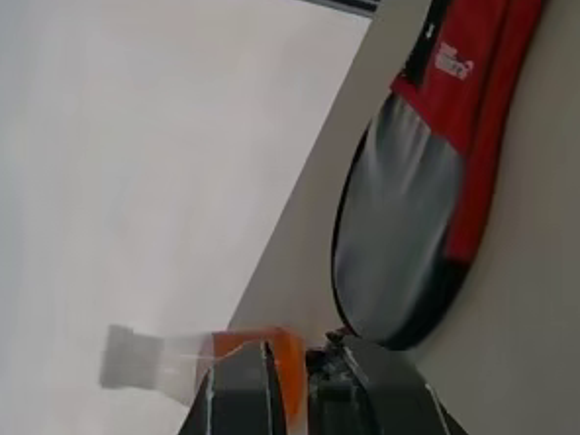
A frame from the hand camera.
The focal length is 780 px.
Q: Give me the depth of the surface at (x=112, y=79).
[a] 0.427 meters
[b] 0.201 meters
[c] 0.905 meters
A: [c]
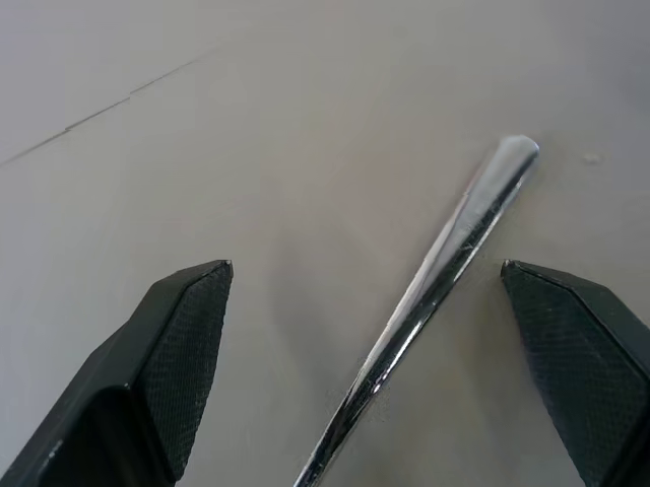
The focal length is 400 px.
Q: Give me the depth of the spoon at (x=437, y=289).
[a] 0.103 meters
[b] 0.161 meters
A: [a]
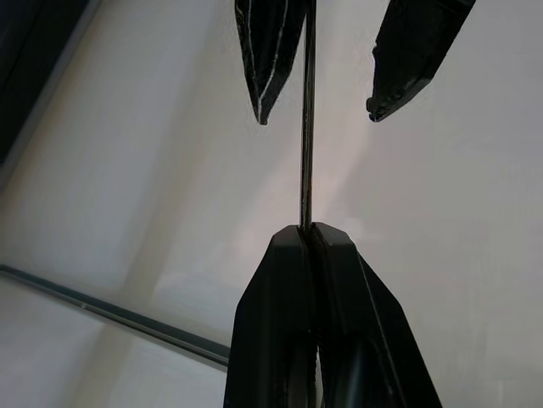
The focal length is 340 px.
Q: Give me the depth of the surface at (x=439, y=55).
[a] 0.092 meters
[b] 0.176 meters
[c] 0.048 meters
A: [a]
